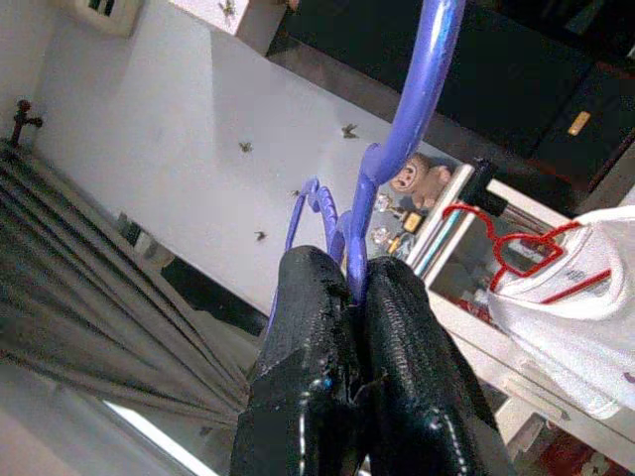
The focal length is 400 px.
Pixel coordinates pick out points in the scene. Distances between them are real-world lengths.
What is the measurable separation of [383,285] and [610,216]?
423 millimetres

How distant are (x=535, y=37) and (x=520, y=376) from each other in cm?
76.5

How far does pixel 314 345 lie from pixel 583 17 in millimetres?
1236

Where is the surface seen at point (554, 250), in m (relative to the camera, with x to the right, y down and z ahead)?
(0.285, 0.021, 0.481)

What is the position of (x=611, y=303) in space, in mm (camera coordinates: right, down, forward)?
(351, 85, 476)

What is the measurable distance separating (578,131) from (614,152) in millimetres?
87

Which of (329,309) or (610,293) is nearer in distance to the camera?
(329,309)

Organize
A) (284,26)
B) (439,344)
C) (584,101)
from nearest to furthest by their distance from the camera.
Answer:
(439,344)
(584,101)
(284,26)

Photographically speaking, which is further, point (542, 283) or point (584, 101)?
point (584, 101)

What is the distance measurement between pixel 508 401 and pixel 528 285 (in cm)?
58.9

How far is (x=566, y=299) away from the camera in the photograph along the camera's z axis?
514mm

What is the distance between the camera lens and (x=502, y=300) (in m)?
0.572

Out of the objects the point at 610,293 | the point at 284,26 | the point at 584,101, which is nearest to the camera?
the point at 610,293

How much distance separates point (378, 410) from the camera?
6.2cm

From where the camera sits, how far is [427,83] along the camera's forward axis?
65 mm

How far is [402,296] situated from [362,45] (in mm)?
942

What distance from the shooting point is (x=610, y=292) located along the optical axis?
1.528ft

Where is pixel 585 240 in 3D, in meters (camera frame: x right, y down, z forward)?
(0.296, 0.008, 0.440)

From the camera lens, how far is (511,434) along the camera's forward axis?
976 millimetres

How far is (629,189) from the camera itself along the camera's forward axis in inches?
34.12

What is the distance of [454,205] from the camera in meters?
0.511

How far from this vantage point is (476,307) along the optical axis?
39.40 inches

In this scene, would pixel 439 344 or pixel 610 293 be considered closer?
pixel 439 344
